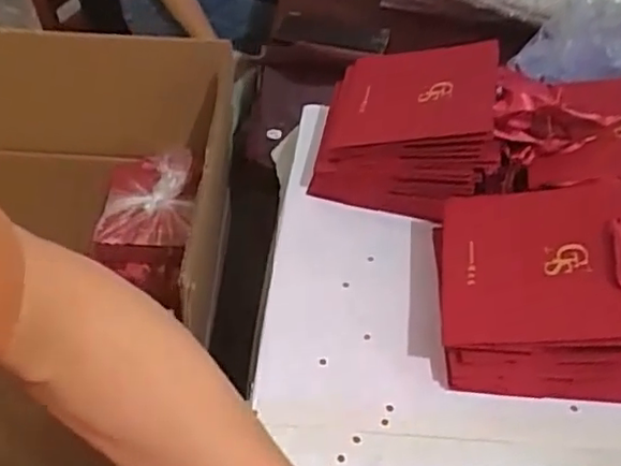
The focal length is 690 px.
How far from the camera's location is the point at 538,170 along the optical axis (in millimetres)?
594

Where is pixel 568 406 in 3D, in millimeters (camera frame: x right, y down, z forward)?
(188, 126, 508)

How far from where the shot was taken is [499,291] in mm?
504

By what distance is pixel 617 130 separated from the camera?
60.4cm

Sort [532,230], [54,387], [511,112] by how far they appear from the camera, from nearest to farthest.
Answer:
[54,387], [532,230], [511,112]

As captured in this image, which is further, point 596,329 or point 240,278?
point 240,278

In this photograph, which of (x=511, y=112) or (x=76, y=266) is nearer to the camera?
(x=76, y=266)

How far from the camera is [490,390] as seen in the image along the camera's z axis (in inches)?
19.91

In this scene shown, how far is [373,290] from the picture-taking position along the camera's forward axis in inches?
22.56

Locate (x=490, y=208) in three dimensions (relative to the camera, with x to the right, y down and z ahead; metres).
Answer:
(0.143, -0.019, 0.555)

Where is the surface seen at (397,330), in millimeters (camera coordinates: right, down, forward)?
(68, 76, 545)

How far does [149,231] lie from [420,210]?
364mm

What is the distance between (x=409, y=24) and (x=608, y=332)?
709mm

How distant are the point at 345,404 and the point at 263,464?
0.646ft

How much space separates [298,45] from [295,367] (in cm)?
55.2

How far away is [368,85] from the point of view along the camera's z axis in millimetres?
667

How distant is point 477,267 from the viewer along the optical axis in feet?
1.704

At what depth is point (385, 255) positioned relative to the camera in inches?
23.49

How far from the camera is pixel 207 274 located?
34.65 inches

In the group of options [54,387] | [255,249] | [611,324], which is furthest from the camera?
[255,249]

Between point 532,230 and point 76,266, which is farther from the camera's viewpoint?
point 532,230

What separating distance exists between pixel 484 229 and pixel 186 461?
32.3 centimetres

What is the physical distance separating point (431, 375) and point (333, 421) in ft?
0.281
